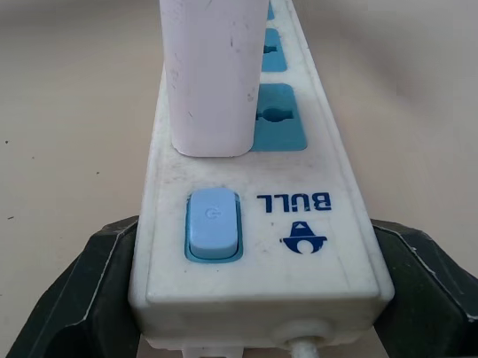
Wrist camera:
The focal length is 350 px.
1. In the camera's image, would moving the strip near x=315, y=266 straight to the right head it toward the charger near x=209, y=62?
No.
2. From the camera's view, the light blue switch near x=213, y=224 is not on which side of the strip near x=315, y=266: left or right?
Right.
